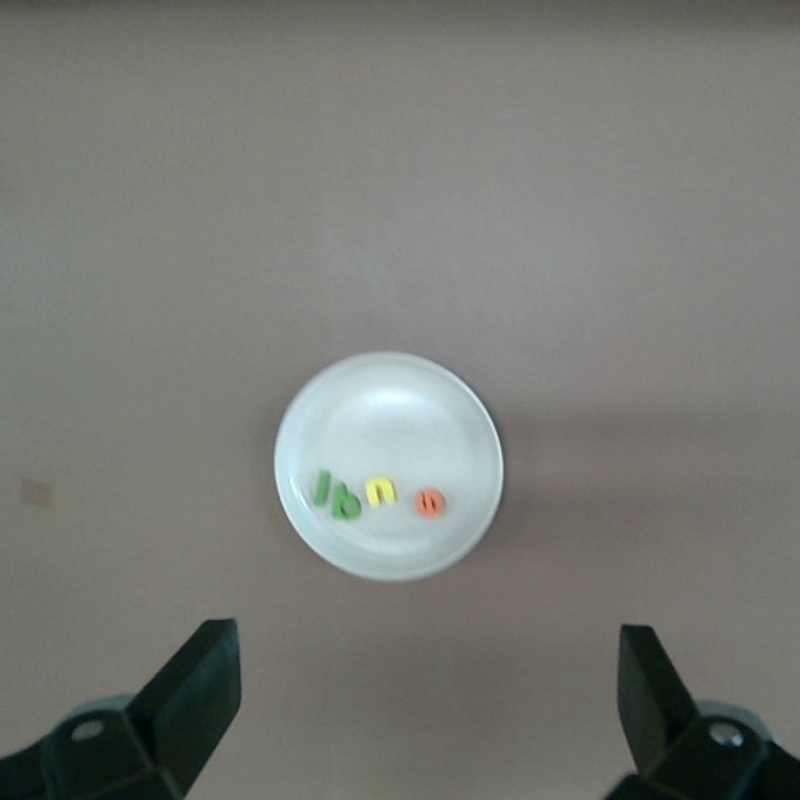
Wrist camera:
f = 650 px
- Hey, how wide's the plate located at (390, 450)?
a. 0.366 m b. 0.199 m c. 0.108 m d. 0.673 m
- b
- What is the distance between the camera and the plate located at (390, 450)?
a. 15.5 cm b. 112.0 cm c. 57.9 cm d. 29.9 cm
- c
